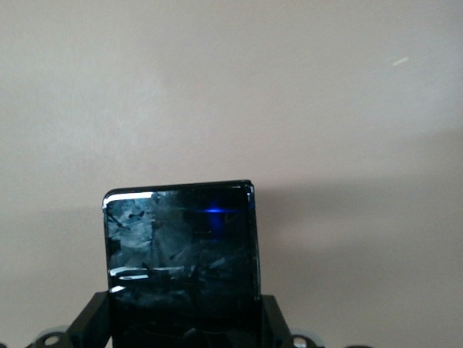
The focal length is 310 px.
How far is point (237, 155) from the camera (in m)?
0.261
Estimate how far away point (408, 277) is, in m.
0.275
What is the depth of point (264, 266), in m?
0.273
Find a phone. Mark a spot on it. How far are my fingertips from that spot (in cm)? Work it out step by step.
Where the fingertips would meet: at (187, 307), depth ≈ 16.4 cm
Phone: at (184, 268), depth ≈ 14.7 cm
Forward = object depth - fingertip depth = 14.7 - 16.4 = -1.7 cm
Right of the fingertips ≈ -0.1 cm
Down from the fingertips ≈ -2.4 cm
Total distance = sqrt(forward^2 + right^2 + down^2) = sqrt((-1.7)^2 + (-0.1)^2 + (-2.4)^2) = 2.9 cm
